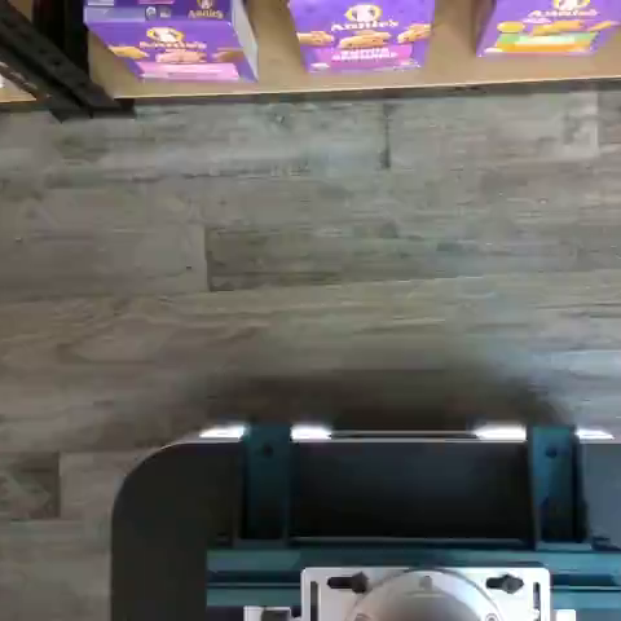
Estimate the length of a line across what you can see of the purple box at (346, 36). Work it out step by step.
Actual span ≈ 14.5 cm
Edges: (298, 36), (428, 36)
Span in pixels = 428 − 298 = 130 px
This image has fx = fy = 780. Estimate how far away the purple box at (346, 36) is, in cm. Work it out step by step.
Depth = focal length × actual span ÷ span in pixels = 780 × 14.5 ÷ 130 = 87.0 cm
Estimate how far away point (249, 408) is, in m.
1.000
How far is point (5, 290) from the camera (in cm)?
101.6
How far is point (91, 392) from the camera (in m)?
1.011
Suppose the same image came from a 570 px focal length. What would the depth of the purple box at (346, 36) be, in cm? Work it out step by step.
Depth = focal length × actual span ÷ span in pixels = 570 × 14.5 ÷ 130 = 63.6 cm
